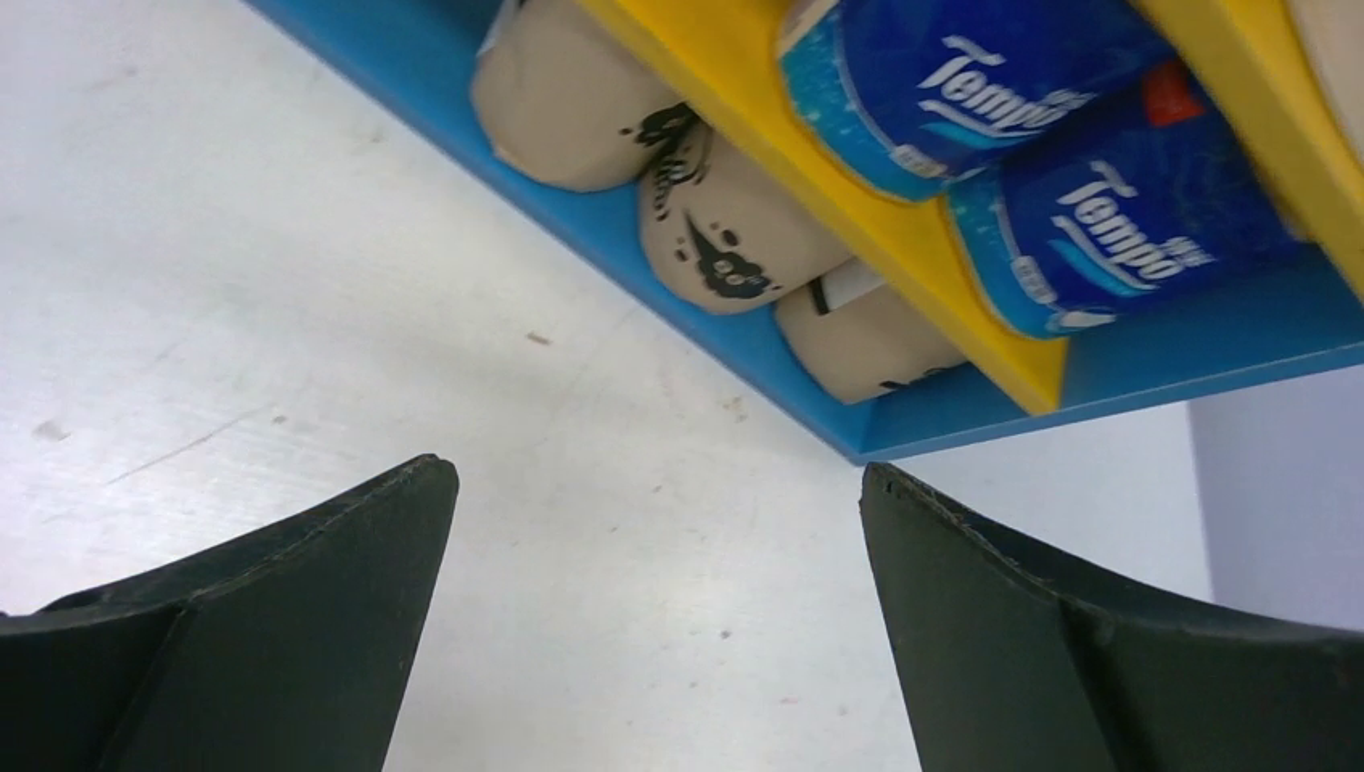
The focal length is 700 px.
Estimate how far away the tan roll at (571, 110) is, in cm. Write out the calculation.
True size ~ 8.9 cm
Edge pixels: (496, 41), (639, 173)
Size in pixels = sqrt((639 - 496)**2 + (173 - 41)**2) = 195 px
Depth = focal length * true size / size in pixels = 700 * 8.9 / 195 = 31.9 cm
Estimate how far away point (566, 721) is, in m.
0.32
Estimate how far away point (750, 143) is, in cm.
27.7
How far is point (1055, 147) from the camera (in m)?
0.28
